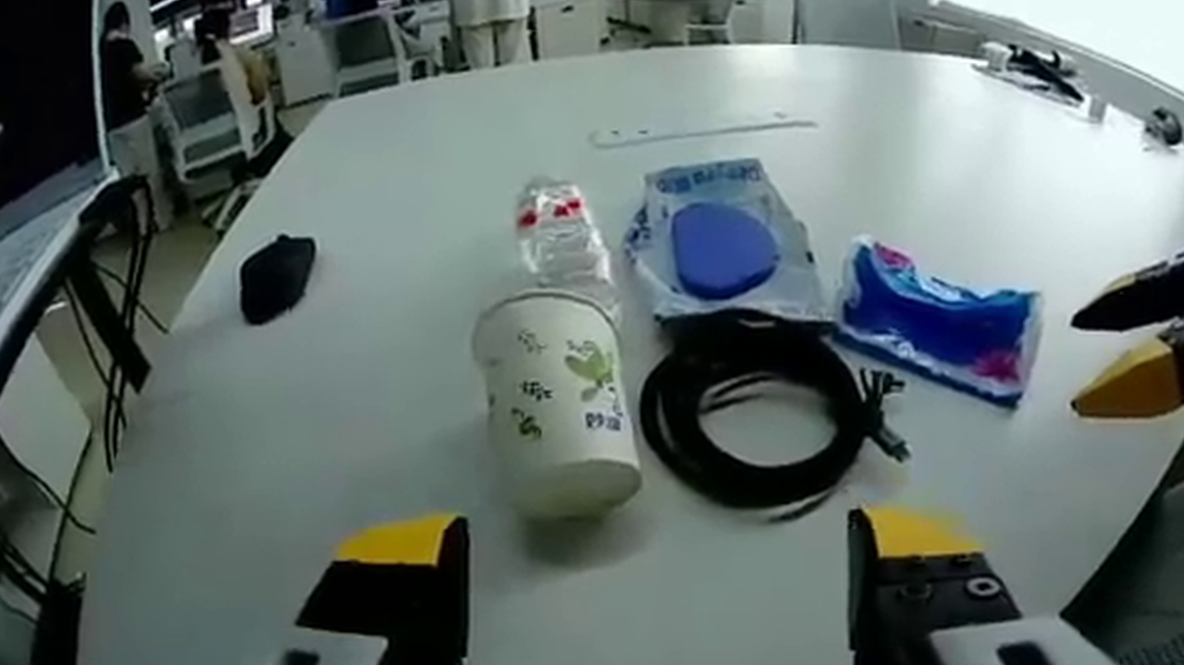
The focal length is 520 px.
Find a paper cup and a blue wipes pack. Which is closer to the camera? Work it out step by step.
Paper cup: pixel (542, 342), depth ≈ 20.5 cm
Blue wipes pack: pixel (918, 322), depth ≈ 29.7 cm
Comparison: 20.5 < 29.7
Closer to the camera: paper cup
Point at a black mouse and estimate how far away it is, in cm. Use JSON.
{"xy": [275, 278], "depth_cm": 31.5}
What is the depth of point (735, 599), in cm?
17.7
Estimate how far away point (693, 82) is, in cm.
81.8
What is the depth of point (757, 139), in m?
0.59
